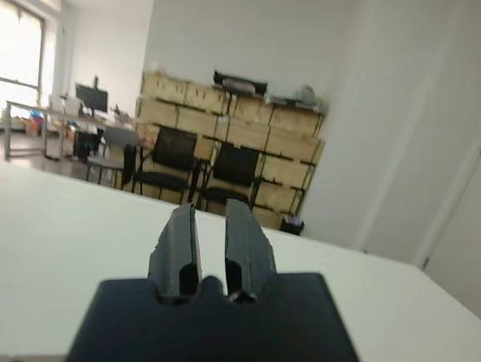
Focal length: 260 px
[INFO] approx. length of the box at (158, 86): 59 cm.
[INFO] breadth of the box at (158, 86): 28 cm.
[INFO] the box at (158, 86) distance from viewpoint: 329 cm.
